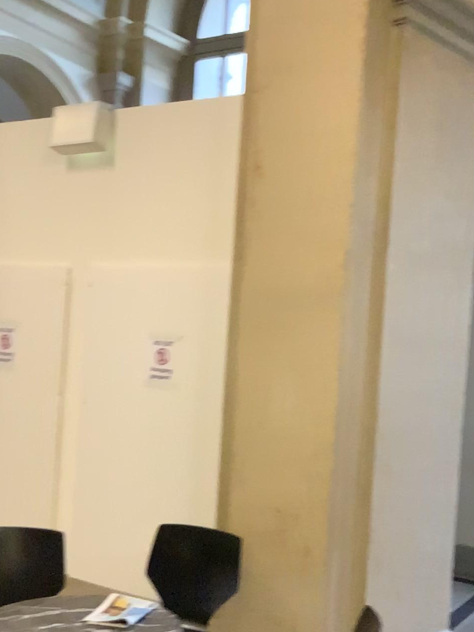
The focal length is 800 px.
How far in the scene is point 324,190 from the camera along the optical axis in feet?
11.2

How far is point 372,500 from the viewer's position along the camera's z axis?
3.50m

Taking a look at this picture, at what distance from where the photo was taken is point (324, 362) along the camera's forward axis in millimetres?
3365

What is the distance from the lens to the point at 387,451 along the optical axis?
3.52 meters

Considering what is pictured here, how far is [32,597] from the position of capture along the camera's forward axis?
3.12 m

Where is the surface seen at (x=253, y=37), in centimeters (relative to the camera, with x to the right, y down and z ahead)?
(8, -128, 379)

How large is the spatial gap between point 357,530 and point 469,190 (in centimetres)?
169

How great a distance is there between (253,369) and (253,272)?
43 centimetres

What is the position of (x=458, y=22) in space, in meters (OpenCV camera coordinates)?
(1.00, -1.31, 3.64)

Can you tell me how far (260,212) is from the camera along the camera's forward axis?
3.59 m

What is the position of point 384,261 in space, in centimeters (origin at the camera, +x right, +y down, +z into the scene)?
(63, -23, 344)

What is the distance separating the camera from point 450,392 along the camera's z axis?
3.72m

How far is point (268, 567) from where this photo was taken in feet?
11.3

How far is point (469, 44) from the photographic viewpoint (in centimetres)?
371

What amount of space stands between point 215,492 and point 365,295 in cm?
180
